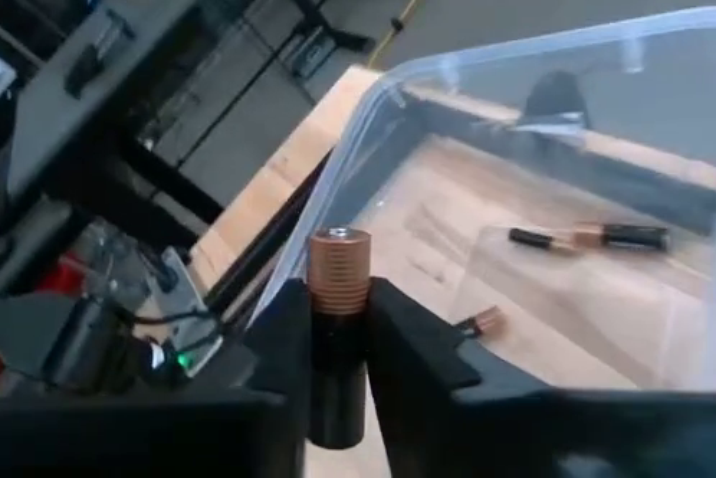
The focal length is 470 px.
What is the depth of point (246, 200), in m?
0.586
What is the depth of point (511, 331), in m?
0.311
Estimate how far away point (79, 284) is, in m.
2.152
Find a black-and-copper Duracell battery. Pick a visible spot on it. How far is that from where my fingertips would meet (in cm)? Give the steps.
Where the fingertips would meet: at (340, 300), depth ~ 10.9 cm
Black-and-copper Duracell battery: at (340, 245), depth ~ 9.8 cm
Ahead = object depth - fingertip depth = 9.8 - 10.9 = -1.1 cm
Right of the fingertips ~ -0.1 cm
Down from the fingertips ~ -1.3 cm
Total distance = sqrt(ahead**2 + right**2 + down**2) = sqrt((-1.1)**2 + (-0.1)**2 + (-1.3)**2) = 1.7 cm
